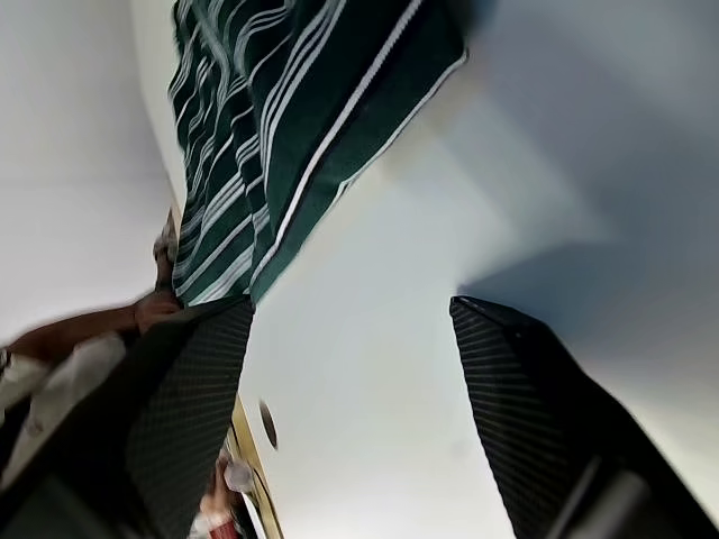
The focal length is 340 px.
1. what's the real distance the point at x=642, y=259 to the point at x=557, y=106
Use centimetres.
3.6
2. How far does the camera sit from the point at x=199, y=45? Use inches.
9.7
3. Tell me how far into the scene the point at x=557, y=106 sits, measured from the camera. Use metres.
0.073
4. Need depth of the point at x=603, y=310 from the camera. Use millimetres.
73
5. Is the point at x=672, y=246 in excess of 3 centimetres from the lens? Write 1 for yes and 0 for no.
1
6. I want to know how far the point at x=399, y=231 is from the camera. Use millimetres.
115
